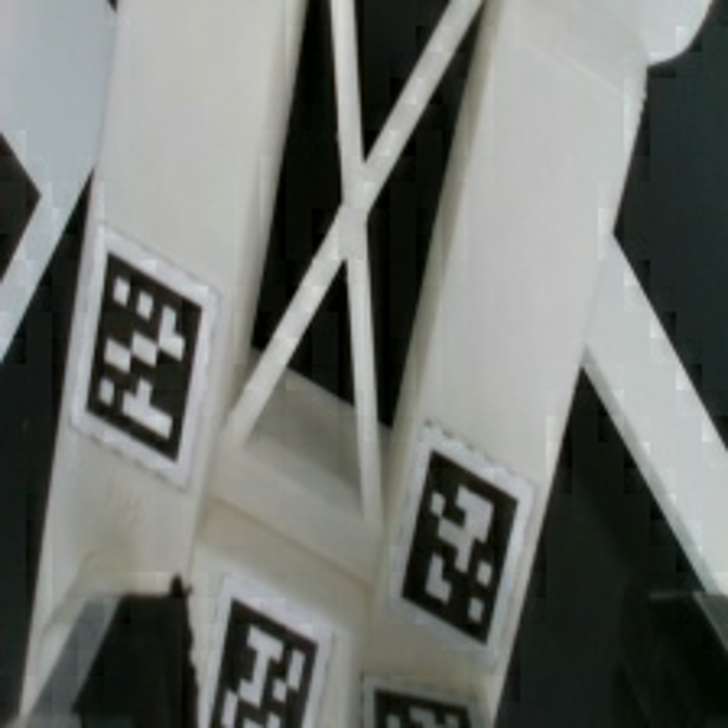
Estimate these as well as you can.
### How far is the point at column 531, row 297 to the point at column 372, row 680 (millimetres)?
About 57 millimetres.

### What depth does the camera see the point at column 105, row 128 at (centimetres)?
About 10.2 centimetres.

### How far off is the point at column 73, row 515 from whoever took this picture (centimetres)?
About 11.0 centimetres.

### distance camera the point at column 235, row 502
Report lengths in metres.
About 0.117 metres.

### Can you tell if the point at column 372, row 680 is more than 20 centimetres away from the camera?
No.

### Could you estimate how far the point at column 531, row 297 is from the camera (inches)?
About 4.1 inches.

